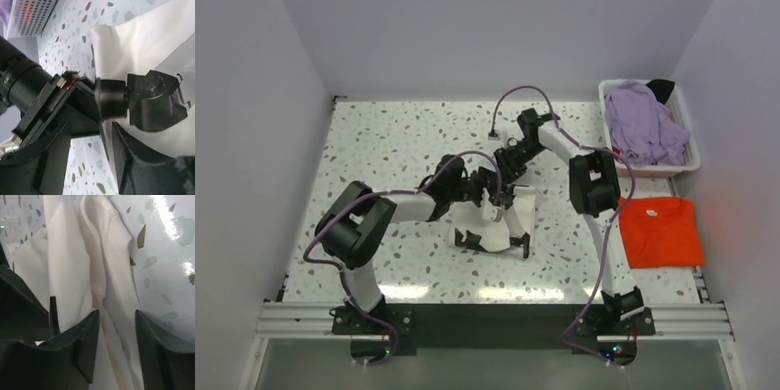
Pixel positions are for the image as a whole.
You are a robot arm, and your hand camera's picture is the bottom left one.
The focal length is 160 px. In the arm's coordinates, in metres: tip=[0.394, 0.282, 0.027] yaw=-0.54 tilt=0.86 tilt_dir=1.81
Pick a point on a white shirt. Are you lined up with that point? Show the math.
White shirt: at (117, 333)
Going straight down, the gripper lands at: (121, 311)
Error right in the picture ≈ -0.005 m
Error up in the picture ≈ -0.025 m
Picture right, in the arm's axes = (cos(yaw), sin(yaw)) = (cos(-0.54), sin(-0.54)) = (0.858, -0.514)
Picture up, in the arm's axes = (-sin(yaw), cos(yaw)) = (0.514, 0.858)
Move = error right × picture right + error up × picture up = -0.005 × (0.858, -0.514) + (-0.025) × (0.514, 0.858) = (-0.017, -0.019) m
Goal = tip + move = (0.394, 0.282) + (-0.017, -0.019) = (0.377, 0.263) m
Distance to move = √((-0.017)² + (-0.019)²) = 0.025 m
Lined up (within 0.02 m)? 0.025 ≥ 0.02, so no
